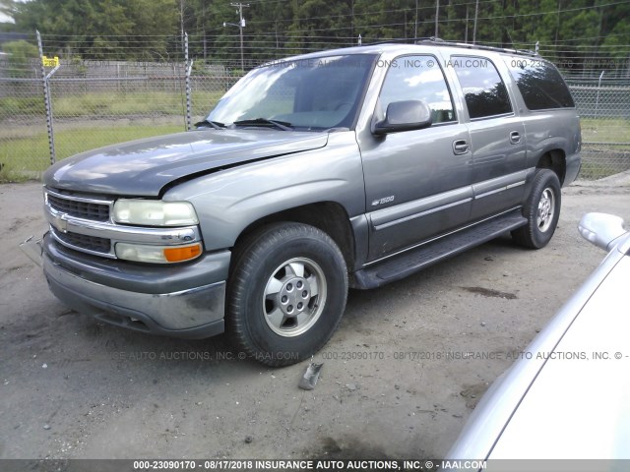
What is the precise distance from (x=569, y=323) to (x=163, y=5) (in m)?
73.3

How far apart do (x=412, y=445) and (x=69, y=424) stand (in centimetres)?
178

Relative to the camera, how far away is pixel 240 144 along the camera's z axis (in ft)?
10.1

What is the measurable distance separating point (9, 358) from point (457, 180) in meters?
3.45

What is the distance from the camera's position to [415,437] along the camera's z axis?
252 cm

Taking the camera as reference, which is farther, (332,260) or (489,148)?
(489,148)

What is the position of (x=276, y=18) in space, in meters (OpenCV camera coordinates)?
(-5.17, -28.99, 67.06)

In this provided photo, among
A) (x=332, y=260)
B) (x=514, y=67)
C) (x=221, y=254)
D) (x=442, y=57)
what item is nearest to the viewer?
(x=221, y=254)

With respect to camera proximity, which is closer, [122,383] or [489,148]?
[122,383]

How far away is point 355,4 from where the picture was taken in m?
62.7

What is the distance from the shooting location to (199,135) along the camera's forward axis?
11.7 feet

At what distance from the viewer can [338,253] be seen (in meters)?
3.19

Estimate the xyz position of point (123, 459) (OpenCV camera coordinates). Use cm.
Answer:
(-91, 107, 240)

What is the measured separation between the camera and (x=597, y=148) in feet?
42.9

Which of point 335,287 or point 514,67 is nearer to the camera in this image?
point 335,287

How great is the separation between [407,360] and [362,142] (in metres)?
1.44

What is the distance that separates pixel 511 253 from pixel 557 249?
0.57 m

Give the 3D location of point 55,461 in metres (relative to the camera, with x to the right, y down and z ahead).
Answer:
(-1.23, 1.07, 2.39)

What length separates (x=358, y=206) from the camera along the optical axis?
10.8ft

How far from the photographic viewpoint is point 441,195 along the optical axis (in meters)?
3.91

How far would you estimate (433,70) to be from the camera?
4.02 m

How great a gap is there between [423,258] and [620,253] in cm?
190

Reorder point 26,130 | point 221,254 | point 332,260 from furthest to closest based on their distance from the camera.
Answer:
point 26,130 → point 332,260 → point 221,254
